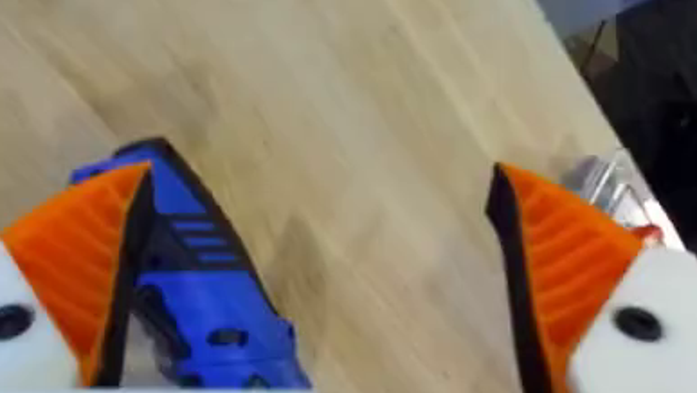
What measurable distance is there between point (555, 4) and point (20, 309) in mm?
1513

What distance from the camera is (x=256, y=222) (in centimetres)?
33.2

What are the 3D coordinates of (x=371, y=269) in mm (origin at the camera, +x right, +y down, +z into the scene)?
(13, 40, 377)

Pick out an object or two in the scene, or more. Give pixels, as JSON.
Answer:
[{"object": "blue screwdriver", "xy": [191, 309]}]

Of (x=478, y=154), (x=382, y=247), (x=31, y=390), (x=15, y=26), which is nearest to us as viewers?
(x=31, y=390)

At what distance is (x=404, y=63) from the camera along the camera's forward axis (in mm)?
403

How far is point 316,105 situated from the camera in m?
0.358

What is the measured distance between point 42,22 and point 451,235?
0.264m

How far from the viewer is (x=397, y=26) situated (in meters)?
0.400

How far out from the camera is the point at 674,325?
0.398ft

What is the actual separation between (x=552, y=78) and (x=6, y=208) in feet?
1.267

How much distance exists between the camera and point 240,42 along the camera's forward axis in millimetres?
330

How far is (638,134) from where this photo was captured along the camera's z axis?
2202 mm

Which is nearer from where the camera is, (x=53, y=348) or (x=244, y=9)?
(x=53, y=348)

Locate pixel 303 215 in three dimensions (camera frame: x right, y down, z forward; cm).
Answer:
(-2.4, 1.0, 34.9)

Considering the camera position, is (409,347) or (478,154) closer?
(409,347)

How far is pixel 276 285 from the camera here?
33.7 centimetres

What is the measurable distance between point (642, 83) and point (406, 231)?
83.34 inches
